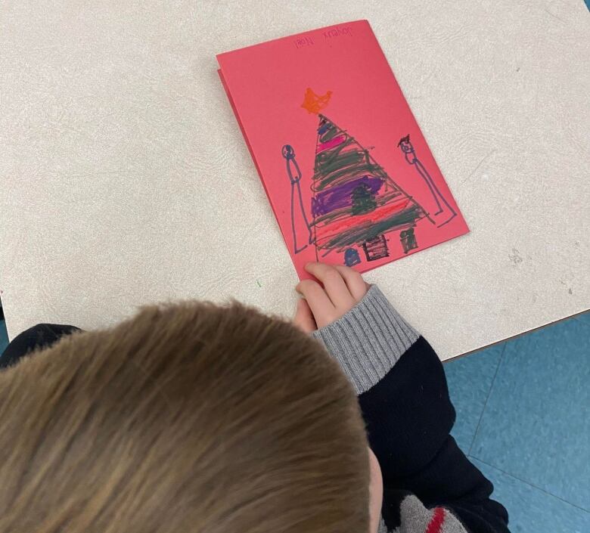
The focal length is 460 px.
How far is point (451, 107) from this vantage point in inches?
22.1

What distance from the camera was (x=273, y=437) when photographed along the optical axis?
242mm

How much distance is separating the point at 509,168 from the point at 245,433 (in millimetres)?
463

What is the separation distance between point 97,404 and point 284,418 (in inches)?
3.8

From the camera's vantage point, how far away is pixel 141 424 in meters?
0.23

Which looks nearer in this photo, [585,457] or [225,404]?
[225,404]

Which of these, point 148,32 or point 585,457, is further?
point 585,457

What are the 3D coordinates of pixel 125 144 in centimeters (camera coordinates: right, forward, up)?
(-19, 51, 13)

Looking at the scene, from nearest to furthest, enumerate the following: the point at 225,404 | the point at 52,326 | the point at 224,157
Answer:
the point at 225,404 → the point at 52,326 → the point at 224,157

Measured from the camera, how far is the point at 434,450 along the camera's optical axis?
0.50 meters

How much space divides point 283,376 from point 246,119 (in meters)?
0.34

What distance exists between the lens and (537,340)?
1.01 meters

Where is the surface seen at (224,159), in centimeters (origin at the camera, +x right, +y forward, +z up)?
(-8, 52, 12)

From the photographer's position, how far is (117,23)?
21.4 inches

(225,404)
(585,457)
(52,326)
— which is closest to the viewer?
(225,404)

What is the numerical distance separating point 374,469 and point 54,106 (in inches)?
19.7

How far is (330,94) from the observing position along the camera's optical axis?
21.3 inches

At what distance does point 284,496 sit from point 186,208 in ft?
1.12

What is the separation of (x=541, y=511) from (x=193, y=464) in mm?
979

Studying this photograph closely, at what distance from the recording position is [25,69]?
1.72 ft

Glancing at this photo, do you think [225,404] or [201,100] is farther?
[201,100]

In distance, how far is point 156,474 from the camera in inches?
8.7

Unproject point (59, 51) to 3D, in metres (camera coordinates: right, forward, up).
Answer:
(-0.27, 0.53, 0.25)
